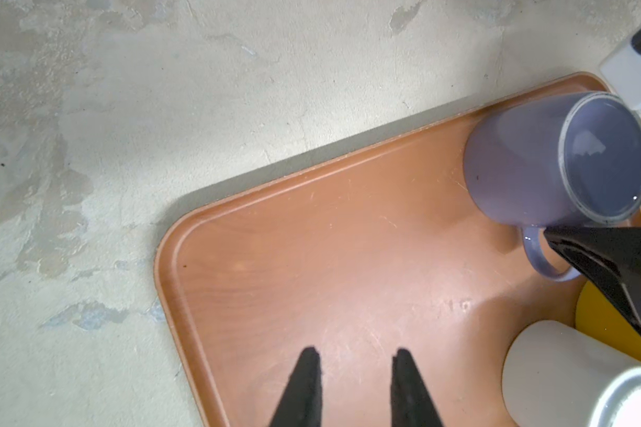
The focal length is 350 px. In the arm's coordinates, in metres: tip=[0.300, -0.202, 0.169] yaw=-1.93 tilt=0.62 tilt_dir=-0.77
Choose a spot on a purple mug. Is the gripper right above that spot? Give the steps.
Purple mug: at (527, 160)
Where the gripper would land: (302, 272)
Gap right in the picture ≈ 0.134 m
Gap up in the picture ≈ 0.068 m
Picture right, in the arm's axes = (cos(yaw), sin(yaw)) = (cos(-1.93), sin(-1.93)) = (-0.352, -0.936)
Picture up, in the arm's axes = (-sin(yaw), cos(yaw)) = (0.936, -0.352)
Move = gap right × picture right + gap up × picture up = 0.134 × (-0.352, -0.936) + 0.068 × (0.936, -0.352) = (0.016, -0.149) m
New position = tip + move = (0.300, -0.202) + (0.016, -0.149) = (0.316, -0.351) m
Distance to move = √(0.016² + (-0.149)²) = 0.150 m
Lined up (within 0.02 m)? 0.150 ≥ 0.02, so no
